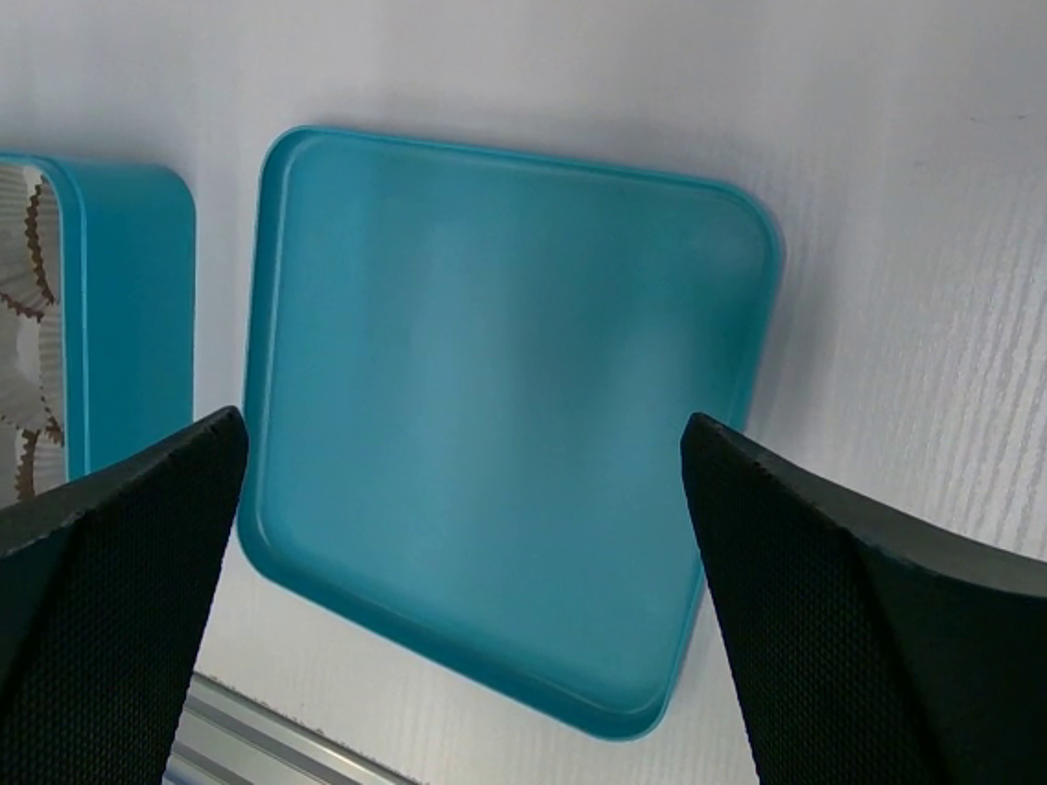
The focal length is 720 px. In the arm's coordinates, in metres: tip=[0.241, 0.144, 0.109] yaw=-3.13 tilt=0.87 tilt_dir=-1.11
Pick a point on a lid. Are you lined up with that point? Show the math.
Lid: pixel (491, 269)
Spot straight below the gripper: (602, 369)
Error right in the image ~ -0.040 m
Error up in the image ~ 0.031 m
Image right, in the arm's axes = (cos(yaw), sin(yaw)) = (cos(-3.13), sin(-3.13)) = (-1.000, -0.012)
Image up, in the arm's axes = (-sin(yaw), cos(yaw)) = (0.012, -1.000)
Move = error right * image right + error up * image up = -0.040 * (-1.000, -0.012) + 0.031 * (0.012, -1.000) = (0.040, -0.031) m
Goal = tip + move = (0.241, 0.144) + (0.040, -0.031) = (0.281, 0.113) m
Distance to move = sqrt(0.040**2 + (-0.031)**2) = 0.051 m
Lined up (within 0.02 m)? 0.051 >= 0.02, so no
